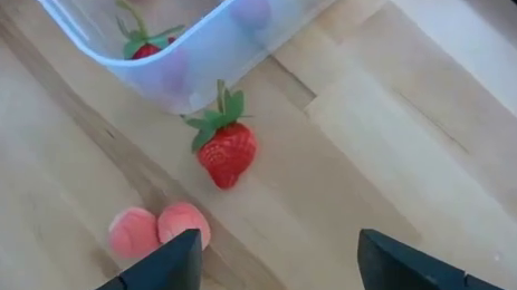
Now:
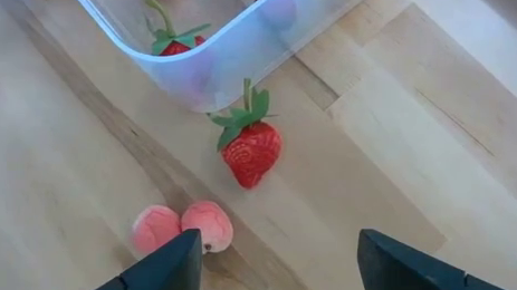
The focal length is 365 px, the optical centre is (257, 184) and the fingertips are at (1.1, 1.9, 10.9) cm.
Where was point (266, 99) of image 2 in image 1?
[240, 101]
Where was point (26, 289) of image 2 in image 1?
out of view
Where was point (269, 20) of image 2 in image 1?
[242, 20]
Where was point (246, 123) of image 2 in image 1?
[219, 124]
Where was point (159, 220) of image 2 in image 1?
[135, 222]
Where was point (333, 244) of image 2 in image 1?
[311, 245]
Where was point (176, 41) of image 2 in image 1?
[149, 43]
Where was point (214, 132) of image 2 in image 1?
[190, 133]
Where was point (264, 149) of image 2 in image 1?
[238, 150]
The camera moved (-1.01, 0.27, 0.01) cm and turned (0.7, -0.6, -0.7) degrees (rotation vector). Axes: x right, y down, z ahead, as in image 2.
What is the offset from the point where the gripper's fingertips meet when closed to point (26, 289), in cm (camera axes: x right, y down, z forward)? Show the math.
Match in image 1: out of view, so can't triangulate
Depth ~ 19.4 cm
Right of the camera ~ -12.4 cm
Down from the camera ~ 5.7 cm
From the fingertips = (right, down, depth) - fingertips = (-12.4, 5.7, 19.4) - (1.1, 1.9, 10.9) = (-13.5, 3.8, 8.5) cm
Would closing now pinch that exact spot? no
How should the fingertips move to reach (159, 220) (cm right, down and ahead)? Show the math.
Match in image 1: (135, 222)
Lens distortion: small
Corrected for the turn = (135, 222) rotated by (-0.7, 0.6, 0.7) degrees = (139, 225)
Shift in x = 139 - 159 = -20 px
Pixels from centre = 139 - 257 = -118 px
Depth = (focal length * move right - pixels from centre * move ahead) / shift = (365 * (-1.01) - (-118) * 0.01) / (-20) = (-368.65 - (-1.18)) / (-20) = -367.47 / (-20) = 18.4 cm
Right of the camera = (x - centre x) * depth / focal length = (159 - 257) * 18.4 / 365 = -4.9 cm
Down from the camera = (y - centre y) * depth / focal length = (220 - 184) * 18.4 / 365 = 1.8 cm
From the fingertips = (right, down, depth) - fingertips = (-4.9, 1.8, 18.4) - (1.1, 1.9, 10.9) = (-6.0, -0.1, 7.5) cm
Would closing now pinch that exact spot? no
